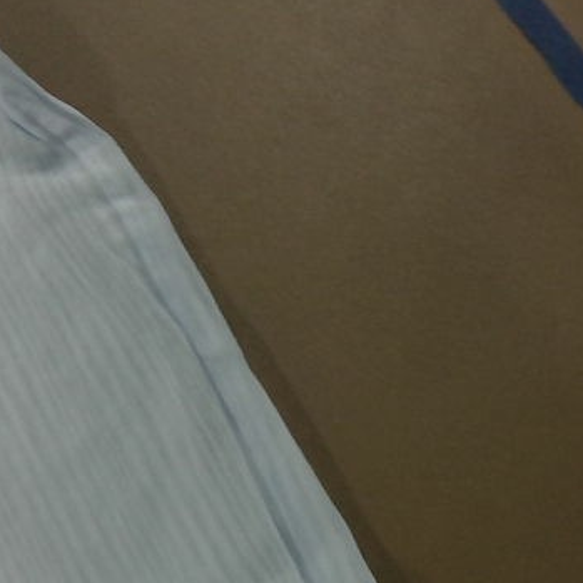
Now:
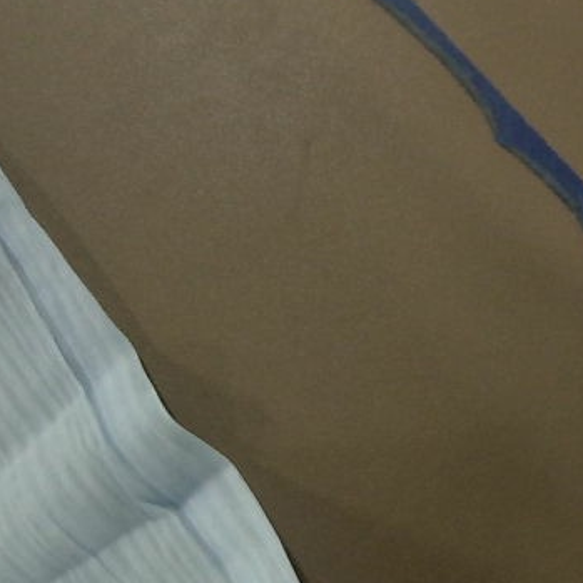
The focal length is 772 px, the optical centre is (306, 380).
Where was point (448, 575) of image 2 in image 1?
out of view
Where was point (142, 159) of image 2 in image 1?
[370, 328]
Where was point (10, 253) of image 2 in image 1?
[227, 407]
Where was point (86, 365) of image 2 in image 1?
[298, 537]
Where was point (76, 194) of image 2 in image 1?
[297, 354]
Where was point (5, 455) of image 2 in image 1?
out of view
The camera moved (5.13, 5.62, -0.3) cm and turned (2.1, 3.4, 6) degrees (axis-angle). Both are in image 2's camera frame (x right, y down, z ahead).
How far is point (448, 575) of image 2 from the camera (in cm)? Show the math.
In image 1: out of view, so can't triangulate
Estimated depth ≈ 19.2 cm
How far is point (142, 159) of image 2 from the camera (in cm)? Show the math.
In image 1: (370, 328)
Lens distortion: small
Corrected for the turn = (370, 328) rotated by (-2.1, -3.4, -6) degrees = (320, 352)
Disparity in y = 352 − 159 = 193 px
Pixels from centre = 352 − 380 = -28 px
Depth = (focal length × move down − pixels from centre × move ahead) ÷ disparity = (772 × 5.62 − (-28) × (-0.3)) ÷ 193 = (4338.64 − 8.4) ÷ 193 = 4330.24 ÷ 193 = 22.4 cm
